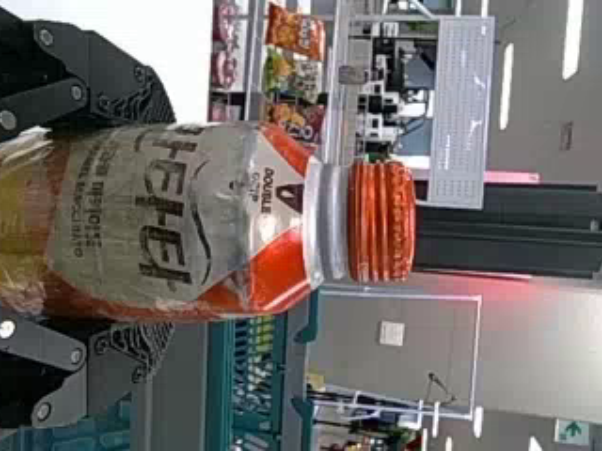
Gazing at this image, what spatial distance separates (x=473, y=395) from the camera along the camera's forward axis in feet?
6.601

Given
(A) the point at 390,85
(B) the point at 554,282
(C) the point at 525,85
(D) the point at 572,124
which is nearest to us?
(B) the point at 554,282

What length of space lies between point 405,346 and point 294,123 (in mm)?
1388

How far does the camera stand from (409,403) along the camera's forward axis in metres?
2.032

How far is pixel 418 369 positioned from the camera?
218.5 centimetres

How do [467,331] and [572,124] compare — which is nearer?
[467,331]

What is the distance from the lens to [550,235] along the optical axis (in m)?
1.326

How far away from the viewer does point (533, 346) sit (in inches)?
80.58

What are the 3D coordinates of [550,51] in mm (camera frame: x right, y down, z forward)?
(2756, -1926, 4295)

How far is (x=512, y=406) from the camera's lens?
2081 mm

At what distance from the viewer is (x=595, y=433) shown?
277.8 centimetres

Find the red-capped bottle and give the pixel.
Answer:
(115, 213)

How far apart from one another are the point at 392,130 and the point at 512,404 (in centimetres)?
730.4

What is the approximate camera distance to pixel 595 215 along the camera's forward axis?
4.447 feet

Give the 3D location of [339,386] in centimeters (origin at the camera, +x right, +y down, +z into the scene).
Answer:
(22.0, 90.5, 228.2)

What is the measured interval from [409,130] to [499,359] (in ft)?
23.393

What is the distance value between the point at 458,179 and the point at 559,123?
323.5cm

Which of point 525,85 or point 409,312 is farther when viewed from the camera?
point 525,85
